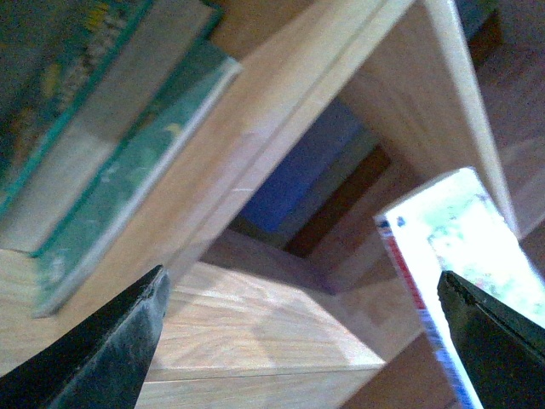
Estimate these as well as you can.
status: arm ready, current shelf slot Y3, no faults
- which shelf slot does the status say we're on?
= slot Y3
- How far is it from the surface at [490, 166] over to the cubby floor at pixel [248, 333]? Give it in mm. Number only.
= 329
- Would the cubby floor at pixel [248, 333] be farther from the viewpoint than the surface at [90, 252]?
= yes
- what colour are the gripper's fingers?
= black
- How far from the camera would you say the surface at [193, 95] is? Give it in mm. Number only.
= 226
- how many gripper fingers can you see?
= there are two gripper fingers in view.
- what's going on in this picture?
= a gripper is reaching toward a wooden shelf with books in it, and a white, box-like item is over on the right.
